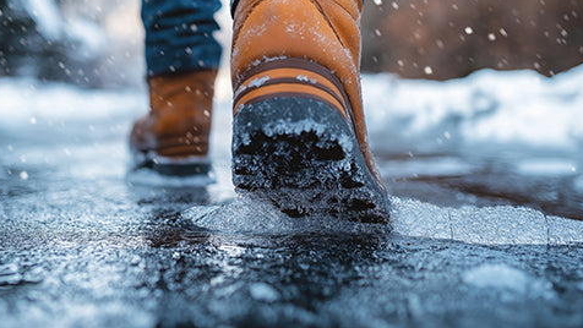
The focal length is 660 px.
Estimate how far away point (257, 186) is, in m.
0.464
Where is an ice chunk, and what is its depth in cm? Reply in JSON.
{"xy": [408, 222], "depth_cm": 49.4}
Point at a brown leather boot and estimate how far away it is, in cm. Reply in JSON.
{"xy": [303, 97], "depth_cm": 45.0}
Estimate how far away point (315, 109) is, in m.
0.442
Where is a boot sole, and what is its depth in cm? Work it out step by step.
Location: (304, 160)
Opposite edges: (234, 116), (388, 212)
Apparent size = sqrt((388 - 234)**2 + (212 - 116)**2) = 181 px
True size ~ 12.3 cm
Distance = focal length * true size / apparent size = 660 * 12.3 / 181 = 44.9 cm
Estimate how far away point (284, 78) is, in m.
0.465
